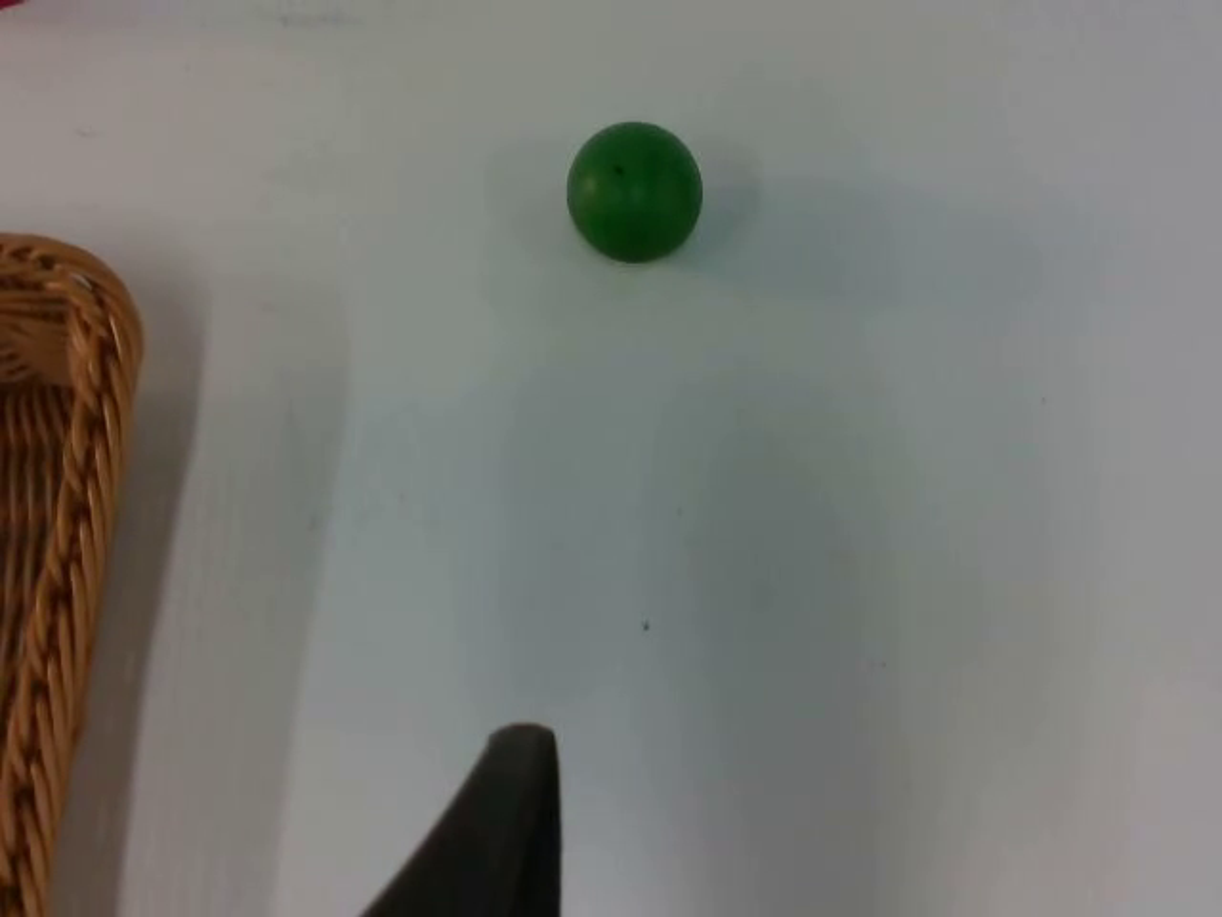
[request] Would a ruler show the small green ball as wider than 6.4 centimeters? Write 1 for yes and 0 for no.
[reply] 0
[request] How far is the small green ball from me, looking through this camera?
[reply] That's 36.5 centimeters.
